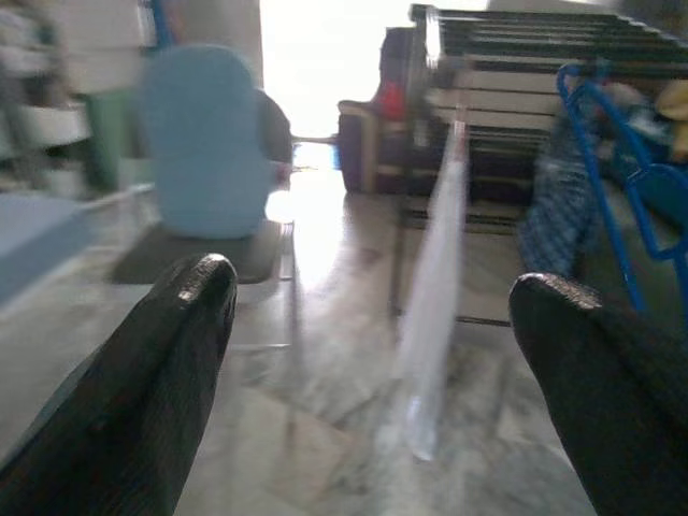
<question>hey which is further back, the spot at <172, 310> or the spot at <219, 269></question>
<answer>spot at <219, 269></answer>
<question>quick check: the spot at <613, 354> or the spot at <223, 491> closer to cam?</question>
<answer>spot at <613, 354></answer>
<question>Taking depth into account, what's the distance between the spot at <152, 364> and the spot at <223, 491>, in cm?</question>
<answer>99.6</answer>
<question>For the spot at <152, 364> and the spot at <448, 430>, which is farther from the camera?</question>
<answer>spot at <448, 430></answer>
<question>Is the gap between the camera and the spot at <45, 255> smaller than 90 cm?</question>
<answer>yes</answer>
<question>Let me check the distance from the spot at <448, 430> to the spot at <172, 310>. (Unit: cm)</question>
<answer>113.3</answer>
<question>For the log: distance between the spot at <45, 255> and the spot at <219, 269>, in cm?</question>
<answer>43.9</answer>
